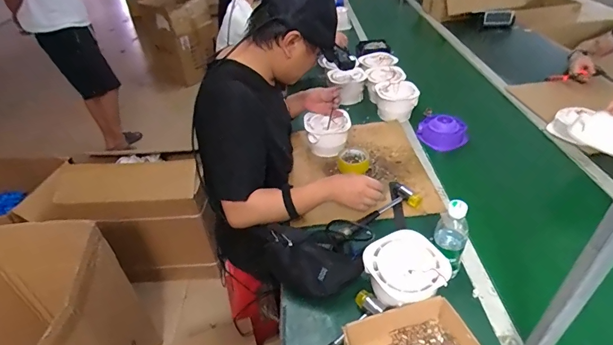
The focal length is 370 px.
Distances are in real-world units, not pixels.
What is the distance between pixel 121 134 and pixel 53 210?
1.119 m

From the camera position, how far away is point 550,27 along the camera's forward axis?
6.371 feet

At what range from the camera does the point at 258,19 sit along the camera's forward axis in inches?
34.33

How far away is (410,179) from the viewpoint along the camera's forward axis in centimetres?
100.7

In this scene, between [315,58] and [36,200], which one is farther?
[36,200]

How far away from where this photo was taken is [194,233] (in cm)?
149.2

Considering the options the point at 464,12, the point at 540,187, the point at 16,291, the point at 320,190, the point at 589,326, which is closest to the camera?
the point at 589,326

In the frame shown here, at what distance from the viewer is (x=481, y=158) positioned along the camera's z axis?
1175 millimetres

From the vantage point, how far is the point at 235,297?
120.6cm

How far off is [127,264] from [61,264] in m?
0.410

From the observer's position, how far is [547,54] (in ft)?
5.870

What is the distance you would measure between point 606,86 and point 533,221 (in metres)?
0.666

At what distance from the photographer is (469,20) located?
1874 millimetres

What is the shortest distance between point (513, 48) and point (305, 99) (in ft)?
4.241

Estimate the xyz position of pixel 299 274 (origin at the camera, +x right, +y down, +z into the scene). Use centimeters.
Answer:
(-1.5, 20.7, 75.6)

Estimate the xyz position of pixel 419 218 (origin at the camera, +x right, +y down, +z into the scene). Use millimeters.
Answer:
(275, 112, 907)

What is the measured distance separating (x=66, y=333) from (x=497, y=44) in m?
2.036

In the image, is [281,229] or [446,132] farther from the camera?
[446,132]

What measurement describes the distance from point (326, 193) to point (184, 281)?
1.043 m

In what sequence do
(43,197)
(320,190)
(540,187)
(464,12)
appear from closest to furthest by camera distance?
(320,190)
(540,187)
(43,197)
(464,12)

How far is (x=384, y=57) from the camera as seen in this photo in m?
1.410

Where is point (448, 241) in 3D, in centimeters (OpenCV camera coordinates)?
(28.4, 13.8, 74.6)

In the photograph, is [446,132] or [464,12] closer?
[446,132]
